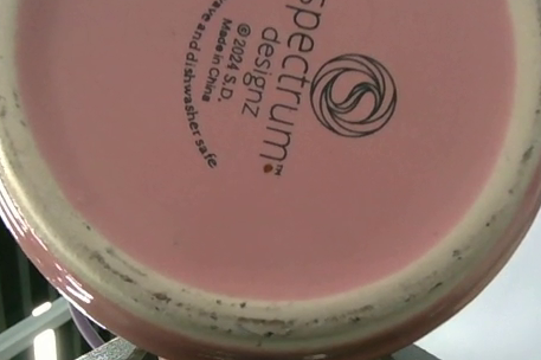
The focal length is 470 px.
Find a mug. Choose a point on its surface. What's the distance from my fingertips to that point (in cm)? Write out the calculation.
Where the fingertips would meet: pixel (264, 302), depth ~ 14.9 cm
Mug: pixel (269, 161), depth ~ 6.0 cm
Forward = object depth - fingertip depth = 6.0 - 14.9 = -8.9 cm
Right of the fingertips ~ 0.3 cm
Down from the fingertips ~ -3.0 cm
Straight-line distance = sqrt(forward**2 + right**2 + down**2) = sqrt((-8.9)**2 + 0.3**2 + (-3.0)**2) = 9.4 cm
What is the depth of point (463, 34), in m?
0.063
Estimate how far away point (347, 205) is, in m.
0.059
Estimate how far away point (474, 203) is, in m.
0.058
